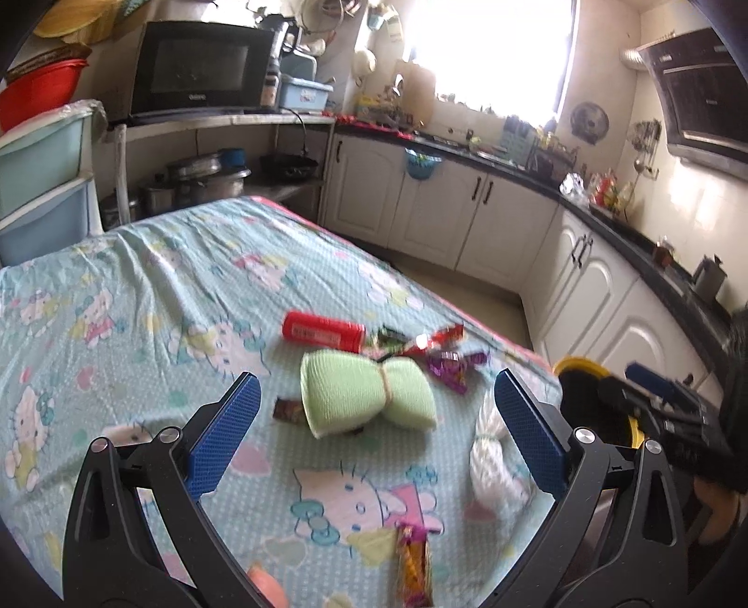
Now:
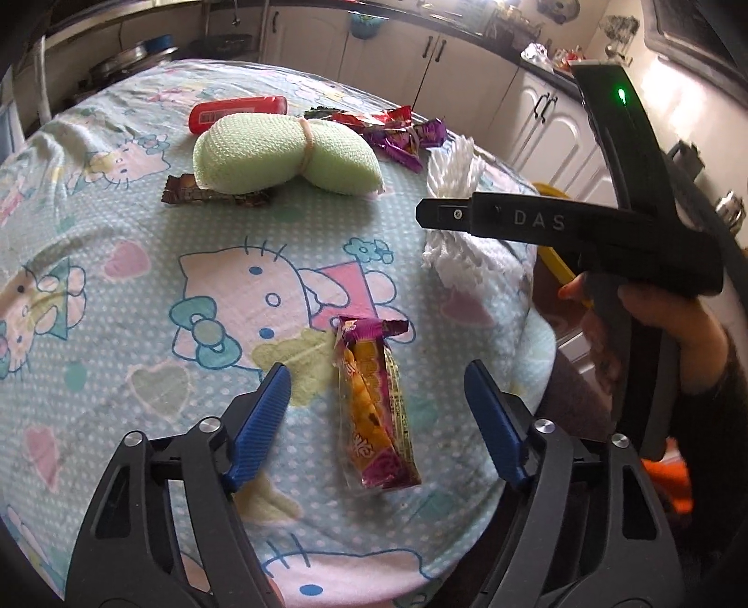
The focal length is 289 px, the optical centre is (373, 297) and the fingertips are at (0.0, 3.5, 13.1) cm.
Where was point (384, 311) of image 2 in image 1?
[428, 518]
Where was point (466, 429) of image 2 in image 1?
[466, 581]
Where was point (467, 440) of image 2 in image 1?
[465, 587]
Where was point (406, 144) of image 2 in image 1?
[457, 369]
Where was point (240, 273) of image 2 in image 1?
[338, 488]
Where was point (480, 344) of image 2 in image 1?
[484, 533]
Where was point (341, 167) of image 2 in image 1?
[409, 415]
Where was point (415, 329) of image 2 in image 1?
[445, 527]
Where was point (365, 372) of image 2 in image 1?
[414, 557]
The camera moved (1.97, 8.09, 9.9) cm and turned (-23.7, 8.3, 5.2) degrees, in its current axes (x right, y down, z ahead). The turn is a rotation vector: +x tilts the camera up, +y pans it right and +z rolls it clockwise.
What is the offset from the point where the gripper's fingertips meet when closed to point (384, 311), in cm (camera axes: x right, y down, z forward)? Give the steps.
Same point in image 1: (428, 518)
Lens distortion: too large to triangulate
Depth by eye ~ 15.0 cm
Right of the camera = (x - centre x) * depth / focal length = (384 - 373) * 15.0 / 289 = 0.6 cm
Down from the camera = (y - centre y) * depth / focal length = (311 - 297) * 15.0 / 289 = 0.7 cm
Offset = (right, down, depth) - fingertips = (0.6, 0.7, 15.0) - (0.0, 3.5, 13.1) = (0.6, -2.8, 1.9) cm
Is that point where the fingertips would close? no
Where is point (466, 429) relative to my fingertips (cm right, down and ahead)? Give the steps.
Same point in image 1: (466, 581)
Lens distortion: too large to triangulate
Depth by eye ~ 12.4 cm
Right of the camera ~ 4.5 cm
Down from the camera ~ 6.4 cm
Offset = (right, down, depth) - fingertips = (4.5, 6.4, 12.4) - (0.0, 3.5, 13.1) = (4.5, 2.9, -0.7) cm
Is that point where the fingertips would close? no
